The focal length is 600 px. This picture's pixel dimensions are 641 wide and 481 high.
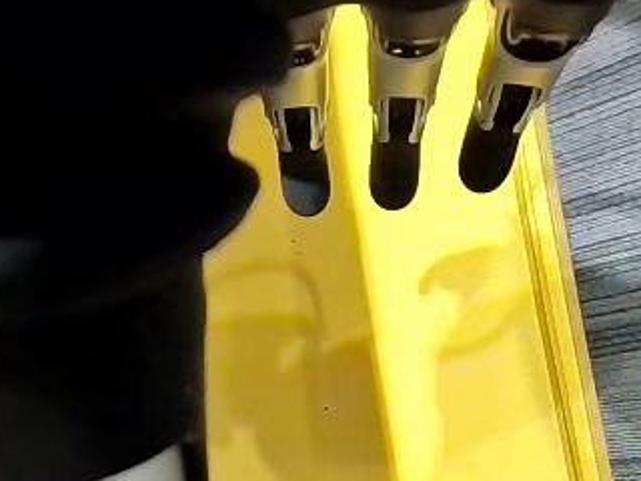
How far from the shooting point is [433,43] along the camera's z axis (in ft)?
0.38

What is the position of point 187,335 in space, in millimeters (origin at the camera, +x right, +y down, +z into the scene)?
(-14, 10, 65)

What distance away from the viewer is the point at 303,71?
12.9 centimetres

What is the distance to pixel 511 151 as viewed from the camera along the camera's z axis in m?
0.15

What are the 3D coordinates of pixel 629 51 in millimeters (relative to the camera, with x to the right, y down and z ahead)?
(285, -173, 566)

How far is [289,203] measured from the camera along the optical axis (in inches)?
6.47

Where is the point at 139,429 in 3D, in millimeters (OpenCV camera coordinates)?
(-19, 20, 62)

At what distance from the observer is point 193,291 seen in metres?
0.07

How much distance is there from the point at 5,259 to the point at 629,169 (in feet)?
1.97

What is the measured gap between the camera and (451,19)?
10.1 centimetres

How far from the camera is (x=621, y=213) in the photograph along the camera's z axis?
560 millimetres

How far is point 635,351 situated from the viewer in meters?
0.54

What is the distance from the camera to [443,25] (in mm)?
103
